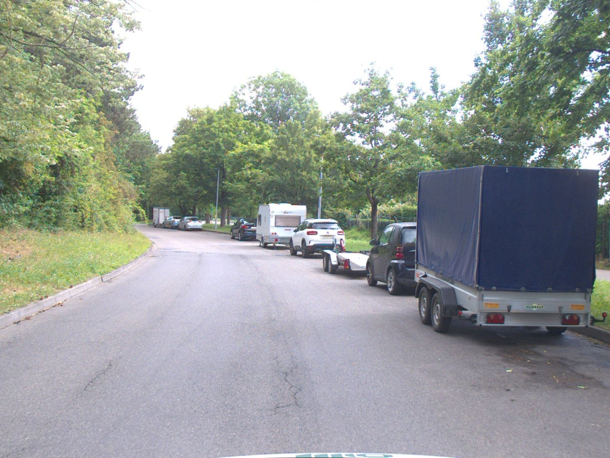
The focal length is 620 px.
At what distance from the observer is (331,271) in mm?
19127

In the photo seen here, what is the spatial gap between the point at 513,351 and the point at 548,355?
1.38ft

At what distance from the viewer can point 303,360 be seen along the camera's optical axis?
22.9 ft

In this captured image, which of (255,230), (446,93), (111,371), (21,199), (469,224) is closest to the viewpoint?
(111,371)

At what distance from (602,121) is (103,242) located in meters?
19.2

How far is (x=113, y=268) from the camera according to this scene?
18.0 m

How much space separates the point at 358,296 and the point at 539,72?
5665 mm

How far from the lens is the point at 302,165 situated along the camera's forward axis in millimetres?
44093

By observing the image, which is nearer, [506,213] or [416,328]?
[506,213]

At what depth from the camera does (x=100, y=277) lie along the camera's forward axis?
15.7 m

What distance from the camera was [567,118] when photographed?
11174 millimetres

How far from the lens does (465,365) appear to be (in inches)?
278

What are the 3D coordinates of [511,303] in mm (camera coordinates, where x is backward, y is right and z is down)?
(-8007, 2688, 927)

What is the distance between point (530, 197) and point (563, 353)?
6.26 feet

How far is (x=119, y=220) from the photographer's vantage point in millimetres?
34956

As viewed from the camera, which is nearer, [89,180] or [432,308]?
[432,308]

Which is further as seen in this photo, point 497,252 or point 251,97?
point 251,97

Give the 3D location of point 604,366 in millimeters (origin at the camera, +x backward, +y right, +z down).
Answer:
(-6975, 3405, 1485)

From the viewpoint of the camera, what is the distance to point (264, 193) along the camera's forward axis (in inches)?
1780

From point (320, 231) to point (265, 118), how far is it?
154ft

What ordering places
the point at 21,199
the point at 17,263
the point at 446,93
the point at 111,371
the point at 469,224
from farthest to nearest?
the point at 446,93 → the point at 21,199 → the point at 17,263 → the point at 469,224 → the point at 111,371

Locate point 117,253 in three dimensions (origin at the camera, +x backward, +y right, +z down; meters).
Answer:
(-21.82, -6.63, 0.82)

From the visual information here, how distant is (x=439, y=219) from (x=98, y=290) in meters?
8.23
